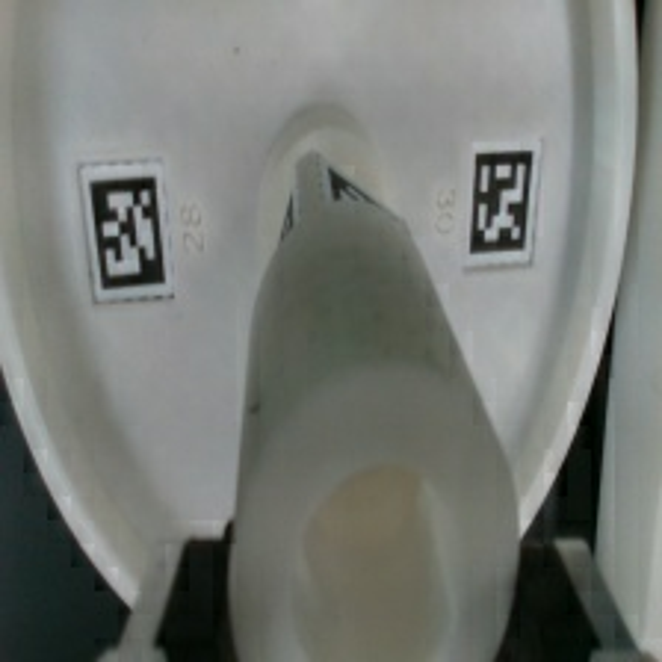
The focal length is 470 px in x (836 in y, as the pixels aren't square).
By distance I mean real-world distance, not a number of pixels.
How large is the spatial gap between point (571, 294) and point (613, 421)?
0.038m

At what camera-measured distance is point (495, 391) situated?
0.604 feet

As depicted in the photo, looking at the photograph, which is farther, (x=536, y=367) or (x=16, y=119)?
(x=536, y=367)

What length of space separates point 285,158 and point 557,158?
0.096 meters

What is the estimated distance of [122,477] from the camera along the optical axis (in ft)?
0.568

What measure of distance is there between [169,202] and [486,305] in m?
0.115

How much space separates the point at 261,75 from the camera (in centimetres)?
15.0

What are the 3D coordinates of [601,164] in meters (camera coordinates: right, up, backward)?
(0.094, 0.032, -0.167)

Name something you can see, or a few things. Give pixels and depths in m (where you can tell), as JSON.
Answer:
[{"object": "disc", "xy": [208, 90], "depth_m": 0.149}, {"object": "cylinder", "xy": [356, 385]}]

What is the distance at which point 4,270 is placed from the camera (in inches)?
5.89

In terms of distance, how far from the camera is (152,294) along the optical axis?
160mm

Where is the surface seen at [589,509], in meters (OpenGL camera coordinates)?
(0.110, -0.045, -0.203)

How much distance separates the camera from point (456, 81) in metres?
0.157

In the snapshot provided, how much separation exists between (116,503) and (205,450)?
3.4 centimetres

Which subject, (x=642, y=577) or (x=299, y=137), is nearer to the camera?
(x=299, y=137)

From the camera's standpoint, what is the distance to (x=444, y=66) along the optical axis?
0.511ft

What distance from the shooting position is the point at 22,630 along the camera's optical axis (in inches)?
7.15
